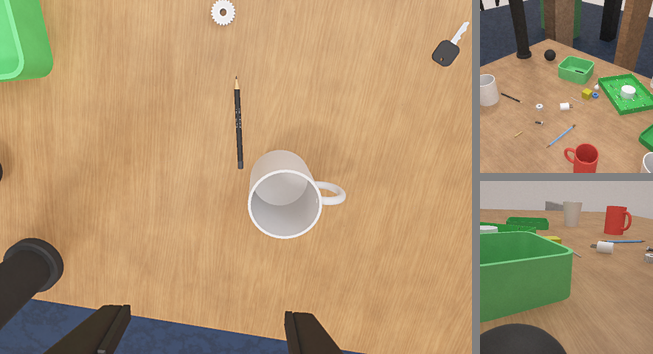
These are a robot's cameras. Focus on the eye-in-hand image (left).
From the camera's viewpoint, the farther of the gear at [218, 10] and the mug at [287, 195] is the mug.
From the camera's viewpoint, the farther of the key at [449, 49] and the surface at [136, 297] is the surface at [136, 297].
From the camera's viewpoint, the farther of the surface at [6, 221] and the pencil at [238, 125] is the surface at [6, 221].
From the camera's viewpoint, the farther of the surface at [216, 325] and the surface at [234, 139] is the surface at [216, 325].
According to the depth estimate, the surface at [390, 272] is 0.530 m from the camera.
